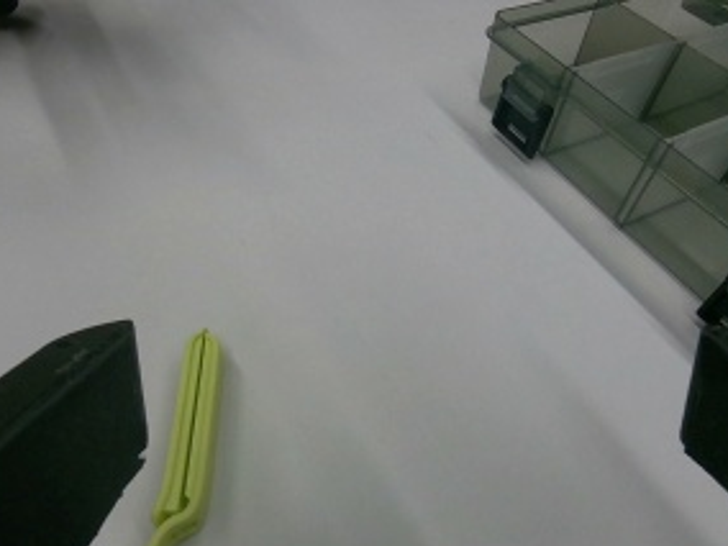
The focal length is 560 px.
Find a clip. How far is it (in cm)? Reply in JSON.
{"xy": [185, 444], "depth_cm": 14.6}
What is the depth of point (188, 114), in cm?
24.9
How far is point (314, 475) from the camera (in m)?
0.15
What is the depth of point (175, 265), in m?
0.20
